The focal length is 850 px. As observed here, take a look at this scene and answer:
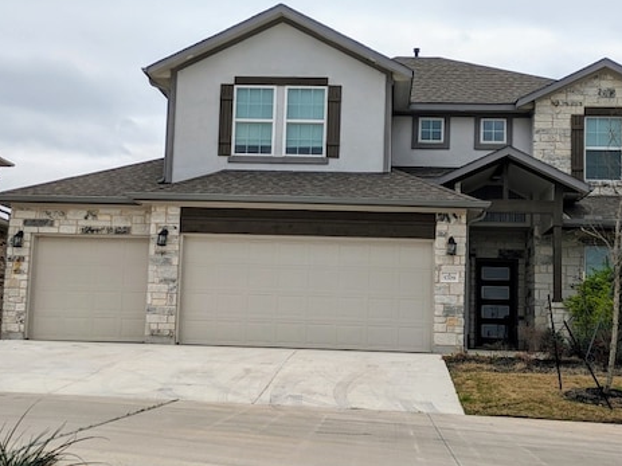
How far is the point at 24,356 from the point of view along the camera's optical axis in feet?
50.9

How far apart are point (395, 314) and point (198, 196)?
465cm

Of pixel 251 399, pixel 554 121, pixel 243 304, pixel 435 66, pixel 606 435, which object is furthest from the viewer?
pixel 435 66

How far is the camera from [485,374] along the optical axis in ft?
46.7

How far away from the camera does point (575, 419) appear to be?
11.4 m

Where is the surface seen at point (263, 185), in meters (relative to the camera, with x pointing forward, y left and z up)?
(17.95, 0.99, 1.00)

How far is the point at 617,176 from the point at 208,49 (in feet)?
34.0

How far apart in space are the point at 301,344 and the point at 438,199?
4011 mm

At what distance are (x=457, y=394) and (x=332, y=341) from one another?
463 cm

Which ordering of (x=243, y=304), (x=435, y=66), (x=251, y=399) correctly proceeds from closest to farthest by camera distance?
1. (x=251, y=399)
2. (x=243, y=304)
3. (x=435, y=66)

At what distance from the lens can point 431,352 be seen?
55.3 ft

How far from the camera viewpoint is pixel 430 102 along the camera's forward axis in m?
21.5

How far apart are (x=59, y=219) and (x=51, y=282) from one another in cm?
138

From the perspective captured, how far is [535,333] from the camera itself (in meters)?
17.8

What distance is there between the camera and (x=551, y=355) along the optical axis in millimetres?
16281

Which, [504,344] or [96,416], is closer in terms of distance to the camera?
[96,416]

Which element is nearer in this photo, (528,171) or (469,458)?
(469,458)

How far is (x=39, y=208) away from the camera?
60.3ft

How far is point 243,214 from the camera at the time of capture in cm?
1749

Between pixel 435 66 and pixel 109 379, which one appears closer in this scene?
pixel 109 379

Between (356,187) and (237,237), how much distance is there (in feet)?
8.91

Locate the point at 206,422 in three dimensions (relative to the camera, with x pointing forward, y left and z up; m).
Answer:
(10.28, 1.26, -2.29)

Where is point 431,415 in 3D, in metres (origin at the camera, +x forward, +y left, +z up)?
(11.61, -1.65, -2.49)
